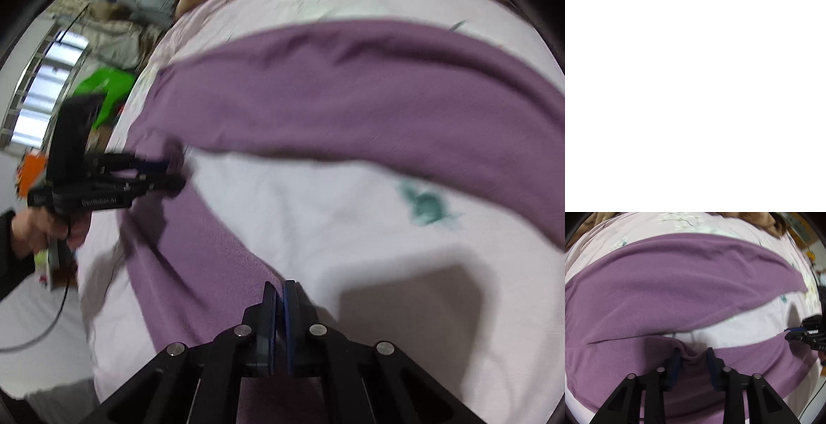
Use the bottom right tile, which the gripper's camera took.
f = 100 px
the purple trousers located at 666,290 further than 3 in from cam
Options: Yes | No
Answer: Yes
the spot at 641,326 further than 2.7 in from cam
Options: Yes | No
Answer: Yes
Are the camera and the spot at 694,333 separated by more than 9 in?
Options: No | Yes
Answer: No
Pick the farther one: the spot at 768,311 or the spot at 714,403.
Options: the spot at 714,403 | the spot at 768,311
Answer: the spot at 768,311
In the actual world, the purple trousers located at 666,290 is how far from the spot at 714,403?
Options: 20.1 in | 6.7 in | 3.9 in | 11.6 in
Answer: 6.7 in
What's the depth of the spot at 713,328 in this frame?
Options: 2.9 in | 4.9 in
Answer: 4.9 in
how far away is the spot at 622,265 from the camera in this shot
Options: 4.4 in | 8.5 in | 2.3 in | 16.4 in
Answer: 4.4 in
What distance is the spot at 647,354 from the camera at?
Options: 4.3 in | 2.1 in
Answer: 4.3 in
